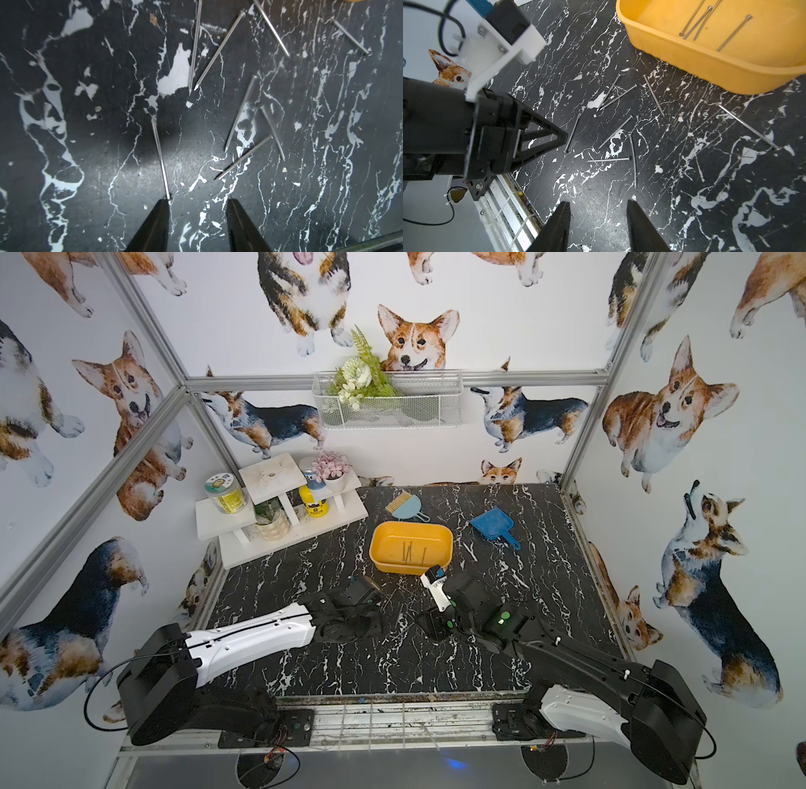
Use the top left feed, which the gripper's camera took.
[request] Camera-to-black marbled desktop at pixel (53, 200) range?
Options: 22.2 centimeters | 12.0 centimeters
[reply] 12.0 centimeters
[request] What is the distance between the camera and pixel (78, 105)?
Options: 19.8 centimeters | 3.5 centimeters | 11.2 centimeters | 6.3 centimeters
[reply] 11.2 centimeters
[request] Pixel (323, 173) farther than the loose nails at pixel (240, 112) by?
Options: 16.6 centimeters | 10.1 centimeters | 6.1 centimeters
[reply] 6.1 centimeters
